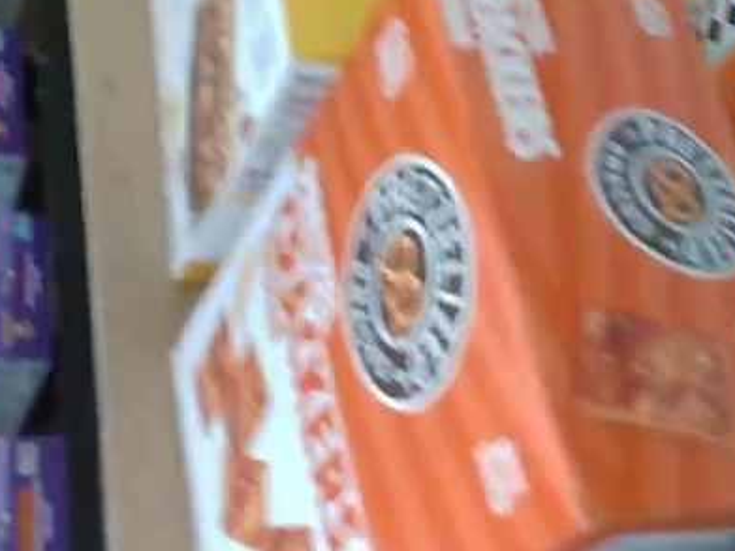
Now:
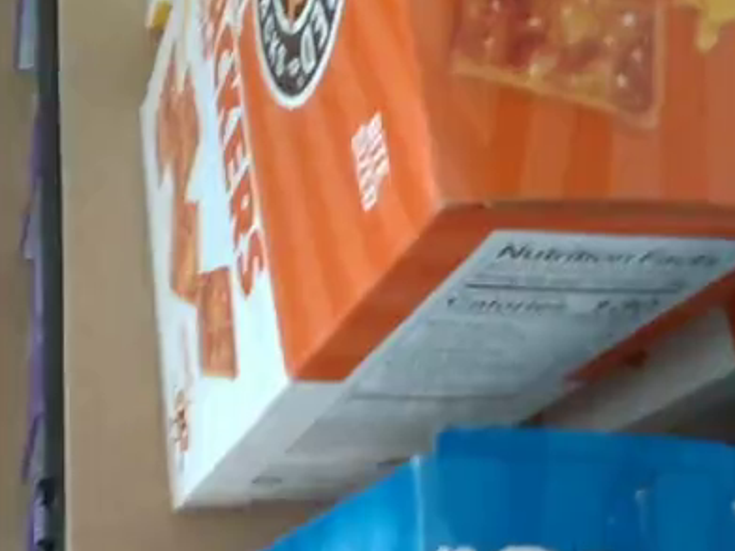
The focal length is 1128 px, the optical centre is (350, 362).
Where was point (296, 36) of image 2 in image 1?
[401, 353]
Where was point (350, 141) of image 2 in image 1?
[472, 452]
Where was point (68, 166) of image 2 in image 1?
[109, 412]
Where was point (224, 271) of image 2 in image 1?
[304, 530]
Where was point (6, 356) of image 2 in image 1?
out of view
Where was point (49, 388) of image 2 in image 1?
out of view
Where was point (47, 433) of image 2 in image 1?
out of view
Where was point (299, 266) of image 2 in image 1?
[410, 543]
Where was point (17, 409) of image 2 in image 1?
out of view
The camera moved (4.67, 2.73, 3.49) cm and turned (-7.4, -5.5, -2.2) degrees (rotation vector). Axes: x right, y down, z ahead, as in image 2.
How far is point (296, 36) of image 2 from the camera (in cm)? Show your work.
Same point in image 1: (401, 353)
Lens distortion: small
Without the rotation = (401, 353) rotated by (7.4, 5.5, 2.2) degrees = (515, 210)
Disparity in x = 515 - 296 = 219 px
Pixels from centre = 515 - 350 = 165 px
Depth = (focal length * move right - pixels from centre * move ahead) / disparity = (1128 * 4.67 - 165 * 3.49) / 219 = (5267.76 - 575.85) / 219 = 4691.91 / 219 = 21.4 cm
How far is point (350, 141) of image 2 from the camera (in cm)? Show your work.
Same point in image 1: (472, 452)
Lens distortion: small
Without the rotation = (472, 452) rotated by (7.4, 5.5, 2.2) degrees = (582, 313)
Disparity in x = 582 - 350 = 232 px
Pixels from centre = 582 - 350 = 232 px
Depth = (focal length * move right - pixels from centre * move ahead) / disparity = (1128 * 4.67 - 232 * 3.49) / 232 = (5267.76 - 809.68) / 232 = 4458.08 / 232 = 19.2 cm
